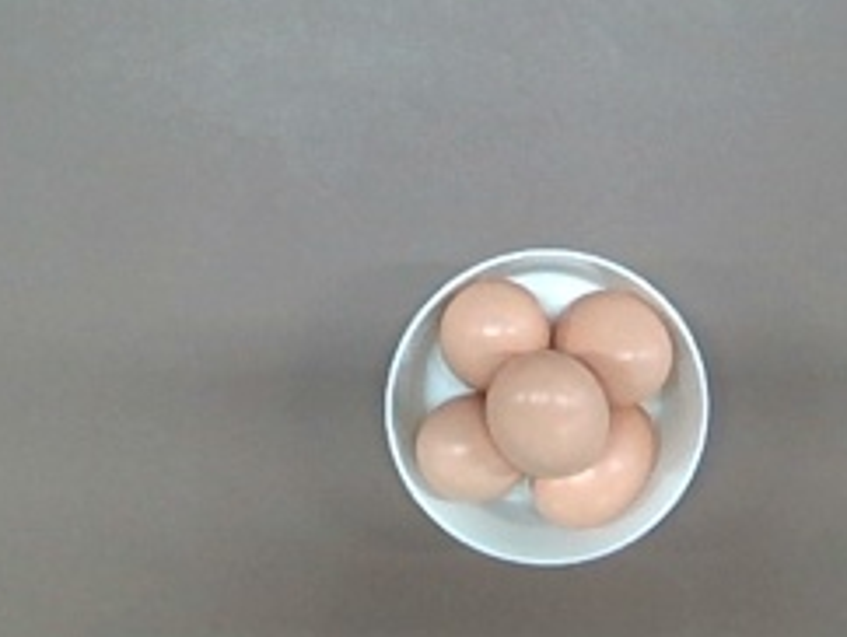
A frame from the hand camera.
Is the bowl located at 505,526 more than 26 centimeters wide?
no

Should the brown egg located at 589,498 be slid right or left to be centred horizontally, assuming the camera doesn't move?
left

